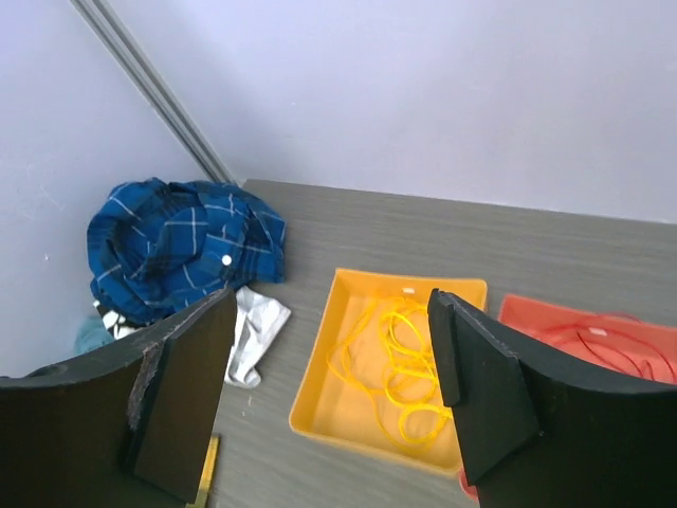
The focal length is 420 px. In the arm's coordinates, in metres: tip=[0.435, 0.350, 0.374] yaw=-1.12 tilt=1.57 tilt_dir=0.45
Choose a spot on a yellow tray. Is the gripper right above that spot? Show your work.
Yellow tray: pixel (332, 412)
Spot straight below the gripper: (443, 476)
Error right in the image ≈ -0.123 m
Error up in the image ≈ 0.085 m
Image right, in the arm's axes = (cos(yaw), sin(yaw)) = (cos(-1.12), sin(-1.12)) = (0.436, -0.900)
Image up, in the arm's axes = (-sin(yaw), cos(yaw)) = (0.900, 0.436)
Move = error right × image right + error up × image up = -0.123 × (0.436, -0.900) + 0.085 × (0.900, 0.436) = (0.023, 0.148) m
Goal = tip + move = (0.435, 0.350) + (0.023, 0.148) = (0.458, 0.498) m
Length of the move = √(0.023² + 0.148²) = 0.150 m
Lined up (within 0.02 m)? 0.150 ≥ 0.02, so no
